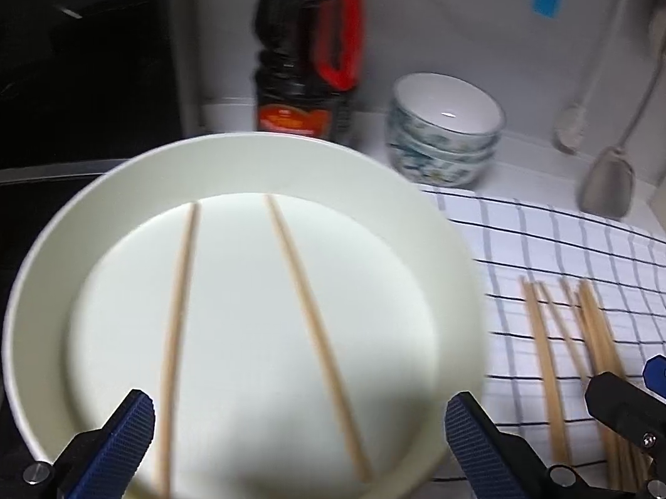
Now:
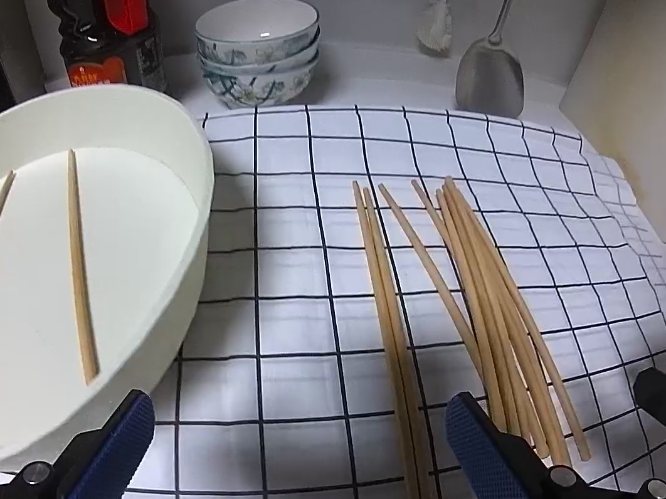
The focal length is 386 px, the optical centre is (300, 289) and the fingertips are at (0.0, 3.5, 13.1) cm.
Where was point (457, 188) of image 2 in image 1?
[589, 287]
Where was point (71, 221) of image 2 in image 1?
[293, 275]
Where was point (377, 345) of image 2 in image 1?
[543, 419]
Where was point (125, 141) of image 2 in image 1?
[339, 203]
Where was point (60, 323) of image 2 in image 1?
[305, 384]
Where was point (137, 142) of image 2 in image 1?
[352, 207]
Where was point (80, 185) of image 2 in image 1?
[293, 238]
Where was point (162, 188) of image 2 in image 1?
[382, 261]
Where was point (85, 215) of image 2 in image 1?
[309, 273]
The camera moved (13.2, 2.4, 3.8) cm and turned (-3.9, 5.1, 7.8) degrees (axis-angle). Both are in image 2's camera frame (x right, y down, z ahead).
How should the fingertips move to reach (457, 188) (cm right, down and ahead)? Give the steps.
Same point in image 1: (589, 287)
Lens distortion: too large to triangulate
Depth by eye ≈ 30.2 cm
Right of the camera ≈ 13.4 cm
Down from the camera ≈ -8.6 cm
From the fingertips = (right, down, depth) - fingertips = (13.4, -8.6, 30.2) - (0.0, 3.5, 13.1) = (13.4, -12.1, 17.1) cm
Between the fingers? no
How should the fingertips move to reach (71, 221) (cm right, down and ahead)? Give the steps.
Same point in image 1: (293, 275)
Lens distortion: too large to triangulate
Depth by eye ≈ 23.5 cm
Right of the camera ≈ -16.2 cm
Down from the camera ≈ -4.8 cm
From the fingertips = (right, down, depth) - fingertips = (-16.2, -4.8, 23.5) - (0.0, 3.5, 13.1) = (-16.2, -8.3, 10.4) cm
Between the fingers? no
